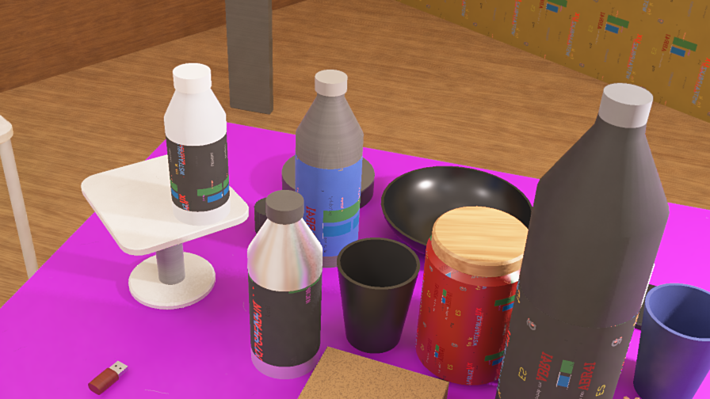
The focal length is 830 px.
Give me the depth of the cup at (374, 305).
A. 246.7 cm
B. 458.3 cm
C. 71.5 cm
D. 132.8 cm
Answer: C.
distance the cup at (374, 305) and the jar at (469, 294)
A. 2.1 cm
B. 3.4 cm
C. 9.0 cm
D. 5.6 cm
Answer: C.
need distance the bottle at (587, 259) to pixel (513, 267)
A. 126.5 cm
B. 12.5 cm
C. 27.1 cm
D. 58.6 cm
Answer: B.
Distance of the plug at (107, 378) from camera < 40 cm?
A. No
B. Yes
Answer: A.
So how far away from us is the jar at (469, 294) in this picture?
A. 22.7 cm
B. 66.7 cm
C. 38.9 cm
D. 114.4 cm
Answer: B.
